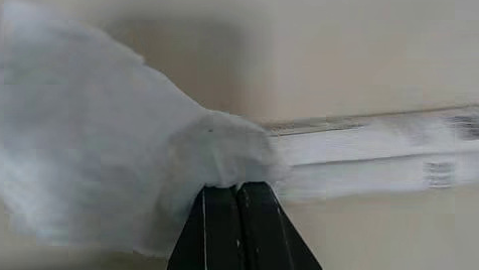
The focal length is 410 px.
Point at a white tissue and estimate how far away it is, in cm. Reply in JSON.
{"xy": [100, 155], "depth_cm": 8.6}
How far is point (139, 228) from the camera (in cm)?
9.1
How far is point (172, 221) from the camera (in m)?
0.090
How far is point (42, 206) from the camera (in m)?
0.090
